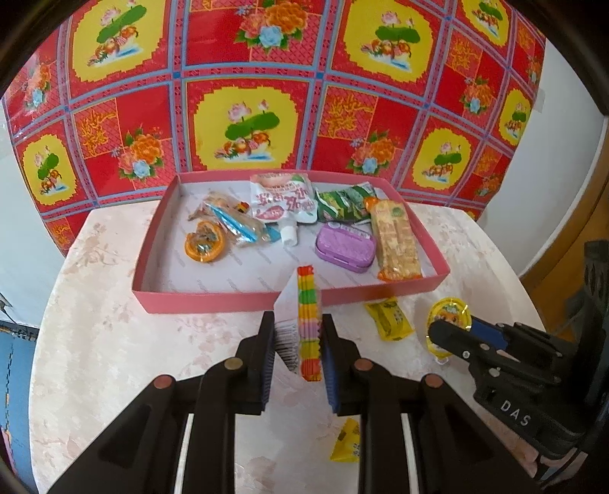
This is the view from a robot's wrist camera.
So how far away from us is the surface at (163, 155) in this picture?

219 mm

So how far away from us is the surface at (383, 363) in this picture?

160 mm

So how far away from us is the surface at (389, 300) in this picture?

188 mm

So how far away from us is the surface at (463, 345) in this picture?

112 mm

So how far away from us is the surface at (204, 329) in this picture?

162 mm

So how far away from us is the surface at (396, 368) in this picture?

157 mm

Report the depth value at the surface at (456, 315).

140 mm

